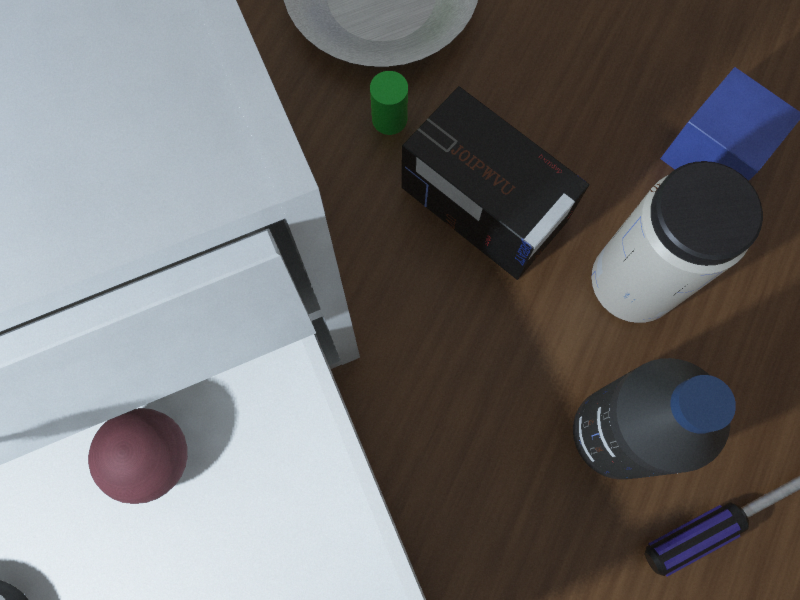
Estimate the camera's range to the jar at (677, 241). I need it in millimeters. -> 437 mm
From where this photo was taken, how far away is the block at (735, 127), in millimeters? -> 554 mm
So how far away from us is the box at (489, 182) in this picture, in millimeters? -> 527 mm
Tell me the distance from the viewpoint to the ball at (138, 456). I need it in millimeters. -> 471 mm
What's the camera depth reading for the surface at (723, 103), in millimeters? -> 559 mm
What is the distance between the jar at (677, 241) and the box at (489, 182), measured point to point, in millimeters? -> 143 mm
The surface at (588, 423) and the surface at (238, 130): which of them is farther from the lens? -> the surface at (588, 423)
